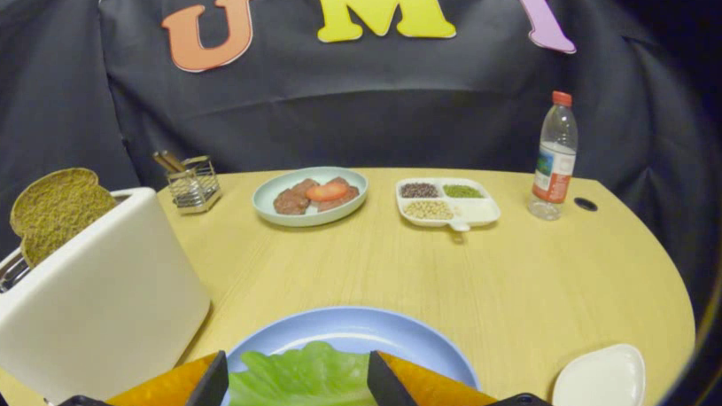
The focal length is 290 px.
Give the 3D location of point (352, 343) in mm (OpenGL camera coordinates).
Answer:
(-3, -133, -211)

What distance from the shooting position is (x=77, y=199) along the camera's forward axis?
133 mm

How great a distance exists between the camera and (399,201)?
0.456 metres

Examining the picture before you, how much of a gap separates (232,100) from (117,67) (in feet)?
1.706

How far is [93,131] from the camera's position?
0.598 meters

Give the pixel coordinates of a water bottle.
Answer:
(554, 157)

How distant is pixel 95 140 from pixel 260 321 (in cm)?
93.8

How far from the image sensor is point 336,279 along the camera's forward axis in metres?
0.306

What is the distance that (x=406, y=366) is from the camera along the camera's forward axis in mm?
112

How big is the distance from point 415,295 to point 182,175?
1.490 ft

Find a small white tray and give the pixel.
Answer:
(601,387)

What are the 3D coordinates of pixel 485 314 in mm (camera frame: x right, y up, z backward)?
(130, -119, -244)

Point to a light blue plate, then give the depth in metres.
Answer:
(352, 330), 0.221 metres

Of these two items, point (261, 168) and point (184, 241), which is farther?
point (261, 168)

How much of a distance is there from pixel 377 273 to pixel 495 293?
0.139m

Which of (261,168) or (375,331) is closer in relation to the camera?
(375,331)

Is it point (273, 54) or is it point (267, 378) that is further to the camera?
point (273, 54)

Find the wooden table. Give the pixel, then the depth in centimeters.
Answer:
[528,289], 27.2 centimeters

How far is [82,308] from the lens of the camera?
101 millimetres

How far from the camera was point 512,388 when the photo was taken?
155 millimetres

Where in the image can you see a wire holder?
(194, 184)

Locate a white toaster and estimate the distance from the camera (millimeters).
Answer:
[104, 300], 120 millimeters

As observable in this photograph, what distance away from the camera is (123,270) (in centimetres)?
14.3
